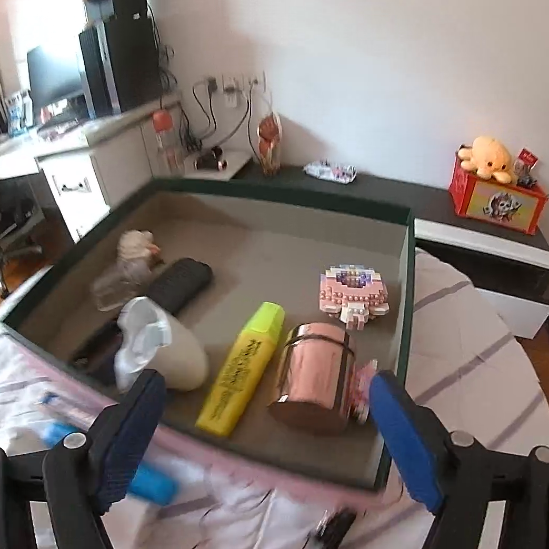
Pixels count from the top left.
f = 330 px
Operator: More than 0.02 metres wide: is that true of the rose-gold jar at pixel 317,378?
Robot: yes
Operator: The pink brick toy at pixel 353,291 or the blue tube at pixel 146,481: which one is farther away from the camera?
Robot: pink brick toy
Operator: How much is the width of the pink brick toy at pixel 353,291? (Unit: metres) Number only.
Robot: 0.053
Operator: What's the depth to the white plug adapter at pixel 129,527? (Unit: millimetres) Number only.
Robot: 129
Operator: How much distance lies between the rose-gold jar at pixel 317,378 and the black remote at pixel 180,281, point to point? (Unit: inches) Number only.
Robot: 6.2
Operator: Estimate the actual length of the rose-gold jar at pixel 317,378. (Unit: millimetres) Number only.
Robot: 65
